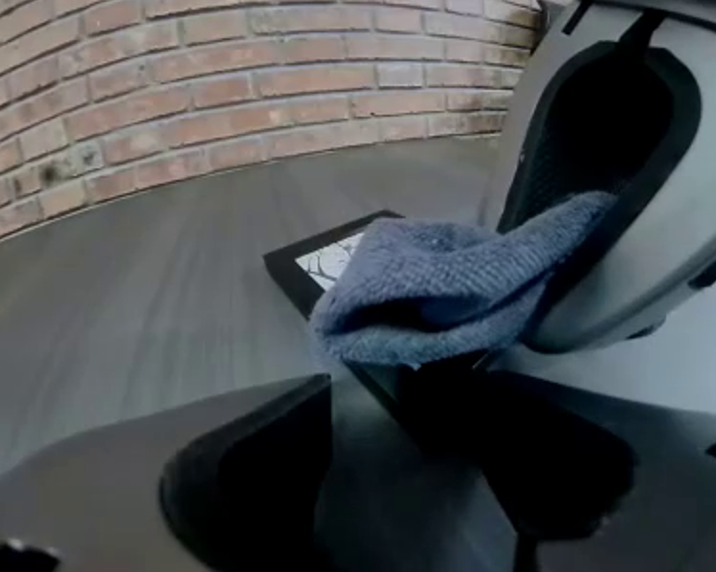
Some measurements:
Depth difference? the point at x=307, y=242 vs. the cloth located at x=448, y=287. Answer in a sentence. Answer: It's 15.2 cm deeper.
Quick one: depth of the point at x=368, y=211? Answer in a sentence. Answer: It's about 27.7 cm away.
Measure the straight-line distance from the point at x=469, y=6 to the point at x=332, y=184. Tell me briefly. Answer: Roughly 59.5 cm in a straight line.
